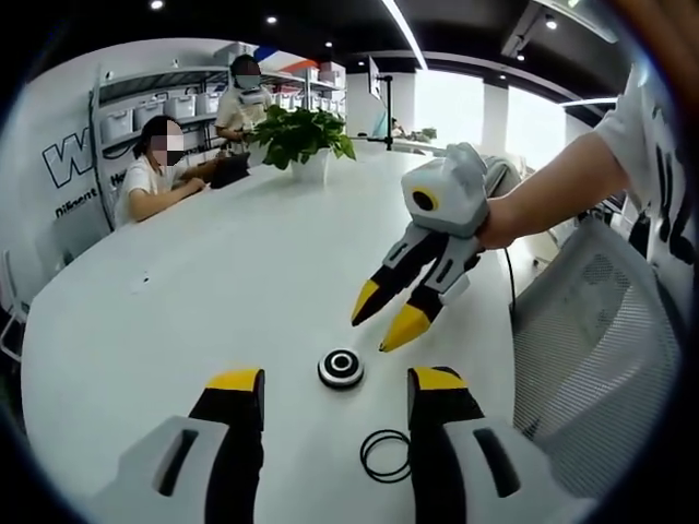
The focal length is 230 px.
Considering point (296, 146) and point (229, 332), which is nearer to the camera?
point (229, 332)

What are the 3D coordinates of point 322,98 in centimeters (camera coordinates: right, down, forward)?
(-39.5, -291.6, 325.3)

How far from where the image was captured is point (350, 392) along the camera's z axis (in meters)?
0.191

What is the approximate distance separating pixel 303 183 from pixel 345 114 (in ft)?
14.716

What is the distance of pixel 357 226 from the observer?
48.0 centimetres

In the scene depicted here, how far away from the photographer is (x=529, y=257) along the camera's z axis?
5.725ft

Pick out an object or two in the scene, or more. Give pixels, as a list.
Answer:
- person (141, 190)

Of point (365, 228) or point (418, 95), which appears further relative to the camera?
point (418, 95)

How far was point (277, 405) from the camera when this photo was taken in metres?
0.177

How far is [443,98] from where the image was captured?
12.457ft

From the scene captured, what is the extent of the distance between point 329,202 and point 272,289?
368 mm

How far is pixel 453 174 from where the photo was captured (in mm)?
169

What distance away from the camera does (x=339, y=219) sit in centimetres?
51.0

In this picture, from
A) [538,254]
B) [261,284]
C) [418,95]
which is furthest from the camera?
[418,95]

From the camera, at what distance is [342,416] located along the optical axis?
171mm

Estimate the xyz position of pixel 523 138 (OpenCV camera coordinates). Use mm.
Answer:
(3926, -2814, 3341)

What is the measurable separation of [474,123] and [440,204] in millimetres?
5501

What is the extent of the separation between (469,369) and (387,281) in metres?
0.133
